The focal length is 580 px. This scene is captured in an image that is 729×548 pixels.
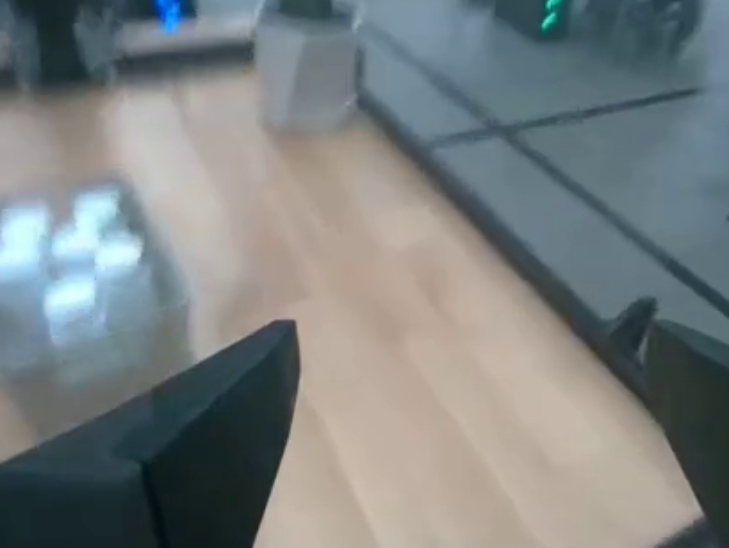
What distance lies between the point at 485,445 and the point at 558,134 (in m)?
2.549

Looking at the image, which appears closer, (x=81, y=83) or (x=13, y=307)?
(x=13, y=307)

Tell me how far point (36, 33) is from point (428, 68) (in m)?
2.660

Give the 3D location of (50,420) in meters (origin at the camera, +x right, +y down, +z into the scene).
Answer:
(-0.227, 0.106, 0.436)

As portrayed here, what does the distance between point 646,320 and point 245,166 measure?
474 mm

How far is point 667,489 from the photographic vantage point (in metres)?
0.413

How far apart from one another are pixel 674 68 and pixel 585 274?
2.285 metres

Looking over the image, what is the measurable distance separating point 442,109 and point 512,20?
1424 mm

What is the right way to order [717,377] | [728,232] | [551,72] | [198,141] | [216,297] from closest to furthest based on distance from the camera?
1. [717,377]
2. [216,297]
3. [198,141]
4. [728,232]
5. [551,72]

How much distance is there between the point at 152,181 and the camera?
66.9cm

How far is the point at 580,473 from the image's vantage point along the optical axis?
42.1 cm

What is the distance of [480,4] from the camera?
4.105 m

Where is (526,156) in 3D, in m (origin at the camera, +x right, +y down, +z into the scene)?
(0.737, -0.534, 2.546)

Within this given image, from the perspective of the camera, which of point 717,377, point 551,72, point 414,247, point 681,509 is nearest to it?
point 717,377

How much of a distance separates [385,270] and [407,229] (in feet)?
0.238

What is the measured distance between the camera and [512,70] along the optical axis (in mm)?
3254

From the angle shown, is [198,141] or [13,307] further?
[198,141]

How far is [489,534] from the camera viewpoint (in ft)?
1.265

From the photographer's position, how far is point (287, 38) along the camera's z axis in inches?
26.86

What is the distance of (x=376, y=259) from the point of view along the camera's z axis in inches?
23.13

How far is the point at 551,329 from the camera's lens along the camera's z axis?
0.528 metres

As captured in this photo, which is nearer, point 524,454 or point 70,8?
point 524,454

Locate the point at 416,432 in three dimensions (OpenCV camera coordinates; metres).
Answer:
(0.040, 0.121, 0.442)
